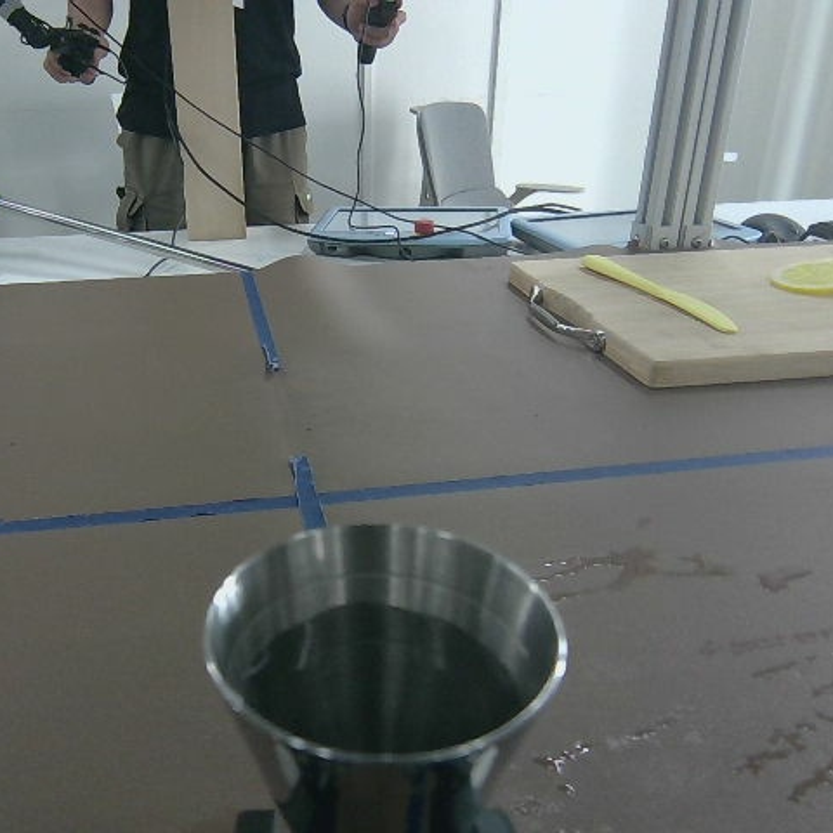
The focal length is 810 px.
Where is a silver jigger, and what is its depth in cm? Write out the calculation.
Position in the image: (386, 780)
Edges: (210, 678), (563, 678)
Span in pixels = 563 - 210 = 353 px
Physical span ≈ 5.3 cm
Depth = focal length · physical span / span in pixels = 810 · 5.3 / 353 = 12.2 cm
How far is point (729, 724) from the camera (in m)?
0.24
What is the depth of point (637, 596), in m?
0.30
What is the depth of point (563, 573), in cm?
31.4
